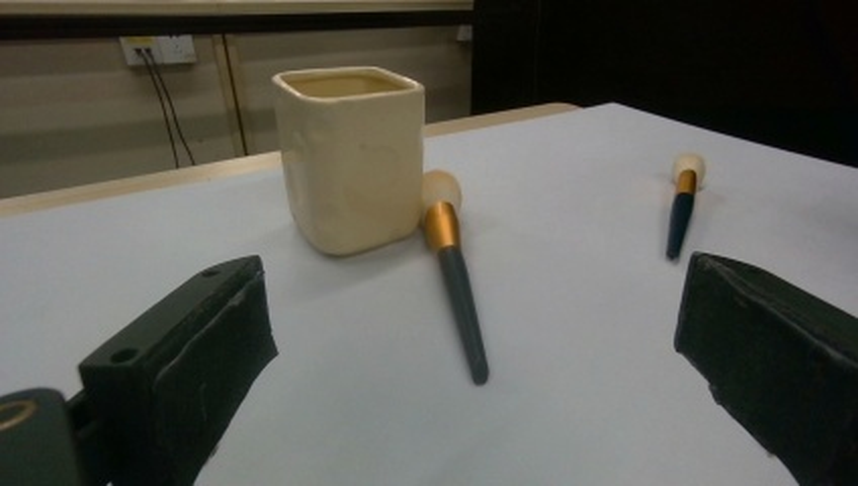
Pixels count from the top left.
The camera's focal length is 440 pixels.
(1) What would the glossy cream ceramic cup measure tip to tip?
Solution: 13.3 cm
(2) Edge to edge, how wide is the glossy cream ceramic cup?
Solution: 9.3 cm
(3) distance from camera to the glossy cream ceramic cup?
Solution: 24.8 cm
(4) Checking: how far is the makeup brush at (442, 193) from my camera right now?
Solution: 32.9 cm
